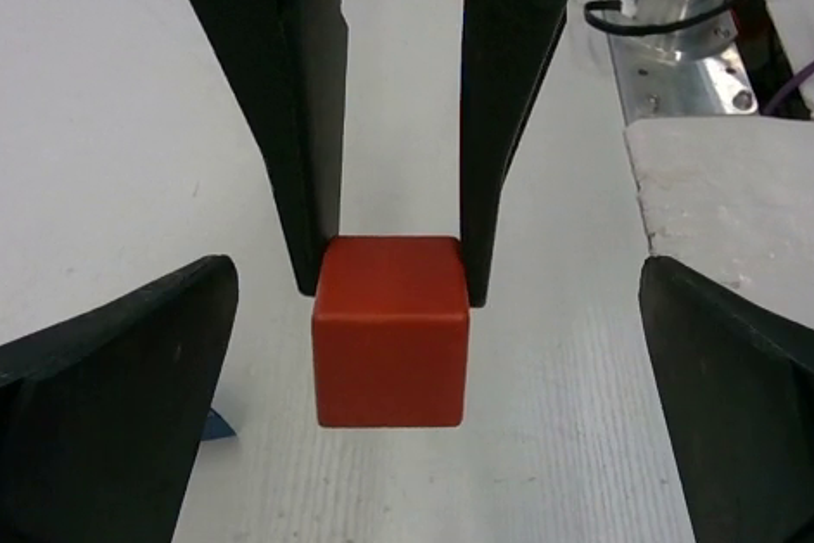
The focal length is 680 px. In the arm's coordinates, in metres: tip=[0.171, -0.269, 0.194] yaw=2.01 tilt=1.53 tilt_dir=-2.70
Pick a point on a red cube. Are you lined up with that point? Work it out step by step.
Red cube: pixel (393, 315)
Where the gripper would land if it went straight down: (429, 306)
Offset right in the image: about -0.006 m
Offset up in the image: about -0.010 m
Image right, in the arm's axes = (cos(yaw), sin(yaw)) = (cos(2.01), sin(2.01)) = (-0.425, 0.905)
Image up, in the arm's axes = (-sin(yaw), cos(yaw)) = (-0.905, -0.425)
Move = offset right * image right + offset up * image up = -0.006 * (-0.425, 0.905) + (-0.010) * (-0.905, -0.425) = (0.012, -0.001) m
Goal = tip + move = (0.171, -0.269) + (0.012, -0.001) = (0.183, -0.270) m
Length of the move = sqrt(0.012^2 + (-0.001)^2) = 0.012 m
Lined up (within 0.02 m)? 0.012 < 0.02, so yes
